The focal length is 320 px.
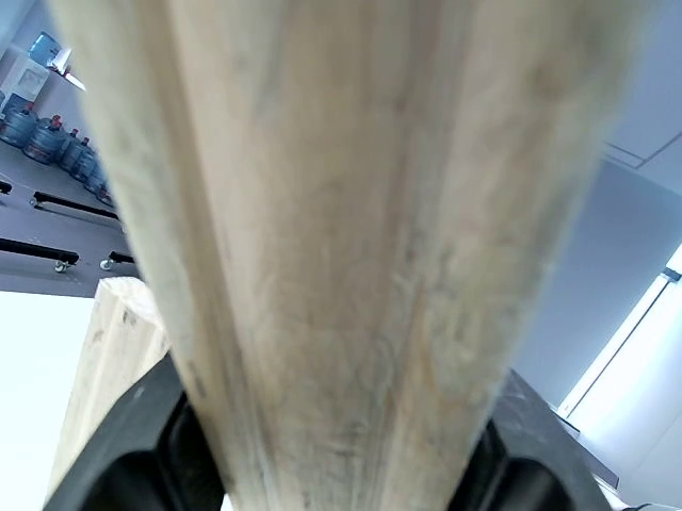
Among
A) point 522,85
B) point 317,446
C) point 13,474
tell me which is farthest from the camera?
point 13,474

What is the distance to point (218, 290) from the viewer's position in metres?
0.060

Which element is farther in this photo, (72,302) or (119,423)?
(72,302)

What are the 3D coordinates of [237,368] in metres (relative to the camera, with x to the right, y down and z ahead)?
(-0.021, 0.018, 0.065)

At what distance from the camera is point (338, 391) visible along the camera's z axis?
64 mm

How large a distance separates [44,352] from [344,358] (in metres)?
0.485

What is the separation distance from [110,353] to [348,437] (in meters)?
0.106

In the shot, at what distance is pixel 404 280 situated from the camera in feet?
0.188

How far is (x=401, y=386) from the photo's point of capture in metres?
0.064

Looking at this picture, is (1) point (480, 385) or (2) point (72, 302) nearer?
(1) point (480, 385)

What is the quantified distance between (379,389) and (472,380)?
1.8cm

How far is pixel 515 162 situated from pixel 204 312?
0.059 m

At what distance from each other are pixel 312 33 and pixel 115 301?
0.118m

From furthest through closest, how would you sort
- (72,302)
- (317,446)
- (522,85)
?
(72,302) > (317,446) > (522,85)

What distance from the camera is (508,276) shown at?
5.6 cm

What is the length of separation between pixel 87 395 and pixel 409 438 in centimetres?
13.5

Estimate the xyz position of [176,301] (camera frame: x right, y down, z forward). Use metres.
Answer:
(-0.031, 0.004, 0.062)

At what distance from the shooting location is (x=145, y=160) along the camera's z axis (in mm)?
55

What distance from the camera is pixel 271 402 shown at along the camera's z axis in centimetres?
6.6

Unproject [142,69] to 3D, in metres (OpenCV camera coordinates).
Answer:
(-0.031, -0.033, 0.051)

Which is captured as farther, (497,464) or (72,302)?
(72,302)

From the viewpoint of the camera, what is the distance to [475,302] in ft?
0.187

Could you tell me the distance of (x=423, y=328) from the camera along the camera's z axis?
0.059 metres
